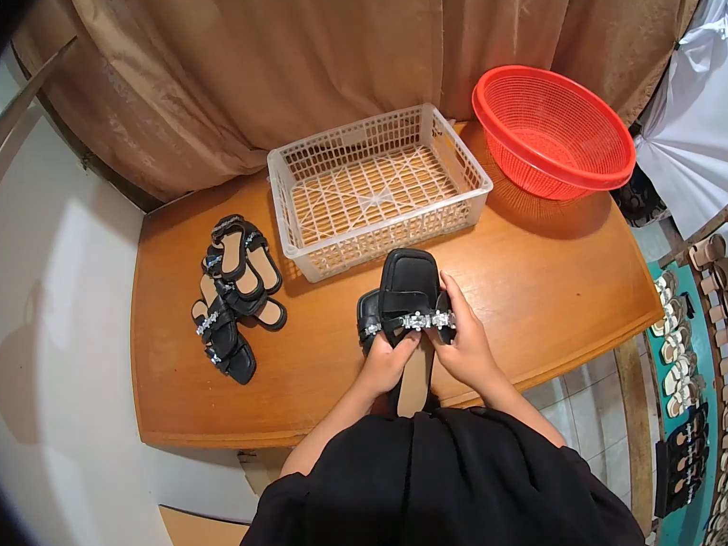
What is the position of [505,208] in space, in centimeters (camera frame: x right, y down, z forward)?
(35.7, -16.5, 67.1)

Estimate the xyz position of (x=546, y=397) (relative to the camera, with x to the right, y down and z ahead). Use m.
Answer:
(0.821, 0.584, 1.069)

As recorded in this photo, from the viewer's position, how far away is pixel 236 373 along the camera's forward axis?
1.975 feet

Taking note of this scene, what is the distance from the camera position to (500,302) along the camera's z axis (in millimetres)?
586

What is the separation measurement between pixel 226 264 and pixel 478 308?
0.563 metres

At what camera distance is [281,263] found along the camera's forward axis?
684 millimetres

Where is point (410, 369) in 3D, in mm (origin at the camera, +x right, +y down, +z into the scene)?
(58, 126, 367)

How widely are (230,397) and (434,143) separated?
82.9 centimetres

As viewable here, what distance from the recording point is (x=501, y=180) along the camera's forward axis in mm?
704

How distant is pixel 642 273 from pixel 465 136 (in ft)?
2.194

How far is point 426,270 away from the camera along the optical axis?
0.353 metres

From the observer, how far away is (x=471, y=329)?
31.6cm

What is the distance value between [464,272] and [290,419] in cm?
50.3

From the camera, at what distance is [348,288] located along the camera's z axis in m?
0.648

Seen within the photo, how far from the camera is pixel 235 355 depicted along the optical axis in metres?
0.600

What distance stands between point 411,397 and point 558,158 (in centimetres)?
81.6

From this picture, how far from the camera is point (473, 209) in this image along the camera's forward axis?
0.611 meters

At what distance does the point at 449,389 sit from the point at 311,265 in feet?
1.245
